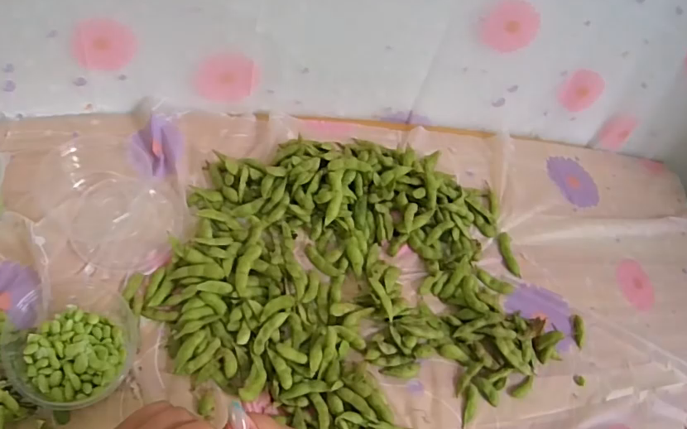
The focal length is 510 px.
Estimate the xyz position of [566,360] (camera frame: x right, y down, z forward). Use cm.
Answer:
(25.5, 15.0, 51.2)

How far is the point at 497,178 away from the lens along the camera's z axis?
2.128 ft

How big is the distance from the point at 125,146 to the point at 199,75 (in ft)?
0.39

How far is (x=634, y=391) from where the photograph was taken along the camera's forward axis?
1.681 ft

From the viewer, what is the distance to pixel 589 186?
2.315 feet

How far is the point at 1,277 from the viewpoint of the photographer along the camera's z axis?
419 mm

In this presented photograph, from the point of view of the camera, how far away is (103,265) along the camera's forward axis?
1.479 ft

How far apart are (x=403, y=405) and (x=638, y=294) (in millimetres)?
391

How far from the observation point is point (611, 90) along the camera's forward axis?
654 mm

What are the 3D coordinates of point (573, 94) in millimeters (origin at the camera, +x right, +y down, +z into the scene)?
(331, -172, 657)

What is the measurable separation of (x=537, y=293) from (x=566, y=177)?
0.23 meters

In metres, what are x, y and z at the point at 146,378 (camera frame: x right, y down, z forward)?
(-0.166, 0.140, 0.396)

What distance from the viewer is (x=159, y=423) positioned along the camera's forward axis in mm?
273

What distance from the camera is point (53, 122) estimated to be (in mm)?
557

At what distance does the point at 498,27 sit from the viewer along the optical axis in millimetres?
559
